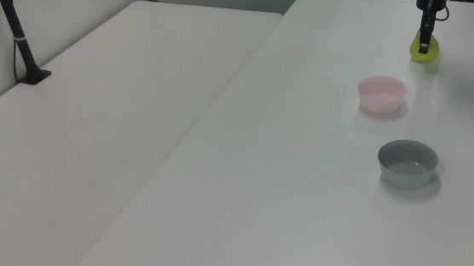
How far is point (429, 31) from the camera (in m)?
1.331
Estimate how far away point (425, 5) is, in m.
1.320
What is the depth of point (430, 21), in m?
1.342
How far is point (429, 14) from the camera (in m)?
1.331
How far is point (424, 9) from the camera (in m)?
1.330
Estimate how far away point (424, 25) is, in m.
1.325
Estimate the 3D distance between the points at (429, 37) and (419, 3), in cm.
8.9
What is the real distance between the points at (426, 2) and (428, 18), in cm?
4.4
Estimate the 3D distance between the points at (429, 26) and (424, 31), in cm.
1.9
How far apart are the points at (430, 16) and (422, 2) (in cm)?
4.1
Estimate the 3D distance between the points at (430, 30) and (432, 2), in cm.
6.8
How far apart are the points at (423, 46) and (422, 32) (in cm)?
5.9
